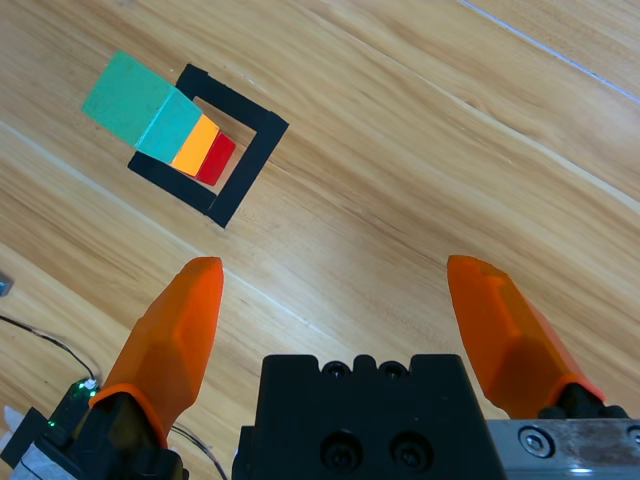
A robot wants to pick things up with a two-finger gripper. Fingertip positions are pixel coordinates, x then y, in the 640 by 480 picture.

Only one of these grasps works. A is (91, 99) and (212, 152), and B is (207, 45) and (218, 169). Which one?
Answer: A

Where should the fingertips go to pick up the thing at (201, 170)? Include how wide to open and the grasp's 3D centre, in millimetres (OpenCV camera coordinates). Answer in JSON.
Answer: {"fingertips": [[128, 151], [176, 78]], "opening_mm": 54, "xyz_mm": [-103, -82, 240]}

